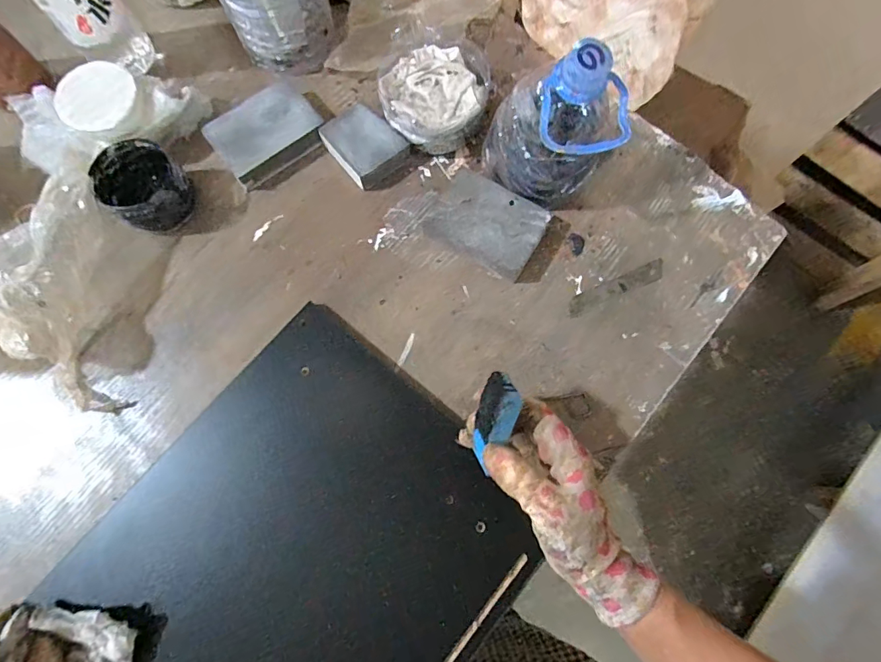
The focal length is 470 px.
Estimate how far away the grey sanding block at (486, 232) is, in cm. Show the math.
Edges: (436, 196), (535, 249)
Real span ~ 10.3 cm
Span in pixels = sqrt((535 - 436)**2 + (249 - 196)**2) = 112 px
Distance = focal length * real span / span in pixels = 470 * 10.3 / 112 = 43.2 cm
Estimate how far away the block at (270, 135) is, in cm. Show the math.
Edges: (222, 161), (310, 102)
Real span ~ 10.2 cm
Span in pixels = sqrt((310 - 222)**2 + (161 - 102)**2) = 106 px
Distance = focal length * real span / span in pixels = 470 * 10.2 / 106 = 45.2 cm
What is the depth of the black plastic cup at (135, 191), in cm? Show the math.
Edges: (104, 149), (182, 225)
Real span ~ 10.0 cm
Span in pixels = sqrt((182 - 104)**2 + (225 - 149)**2) = 109 px
Distance = focal length * real span / span in pixels = 470 * 10.0 / 109 = 43.1 cm
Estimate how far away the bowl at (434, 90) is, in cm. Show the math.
Edges: (434, 39), (434, 155)
Real span ~ 11.3 cm
Span in pixels = 155 - 39 = 116 px
Distance = focal length * real span / span in pixels = 470 * 11.3 / 116 = 45.8 cm
